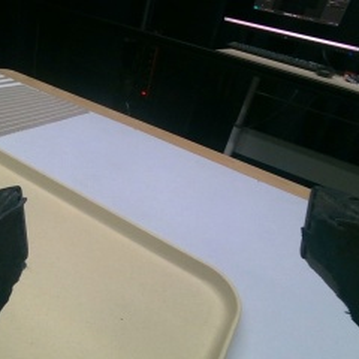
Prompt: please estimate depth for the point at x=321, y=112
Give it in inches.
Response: 63.8 inches

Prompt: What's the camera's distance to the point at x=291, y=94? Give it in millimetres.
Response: 1635 millimetres

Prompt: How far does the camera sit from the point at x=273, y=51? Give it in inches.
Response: 61.0 inches

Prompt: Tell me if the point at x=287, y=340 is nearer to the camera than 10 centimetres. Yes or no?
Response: no

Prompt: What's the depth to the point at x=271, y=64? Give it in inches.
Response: 47.6 inches

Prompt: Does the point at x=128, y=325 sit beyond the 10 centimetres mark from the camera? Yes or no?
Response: yes

